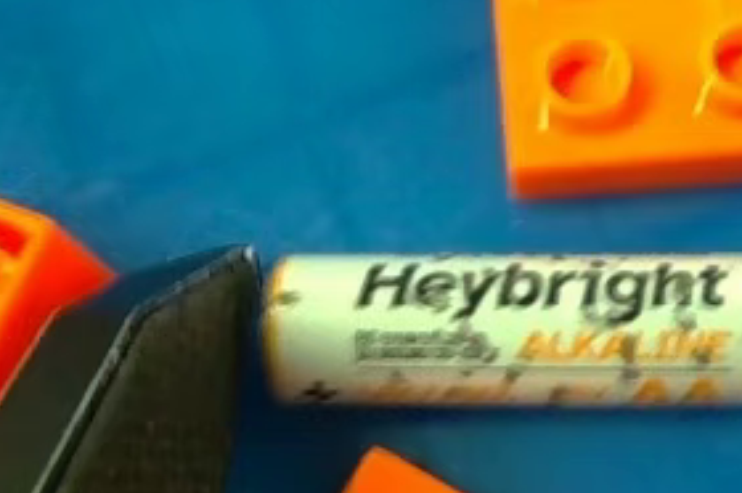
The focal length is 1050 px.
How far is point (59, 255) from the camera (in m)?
0.09
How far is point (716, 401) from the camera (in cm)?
9.7
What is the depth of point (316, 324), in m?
0.10
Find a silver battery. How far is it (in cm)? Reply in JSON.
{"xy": [536, 327], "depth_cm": 9.4}
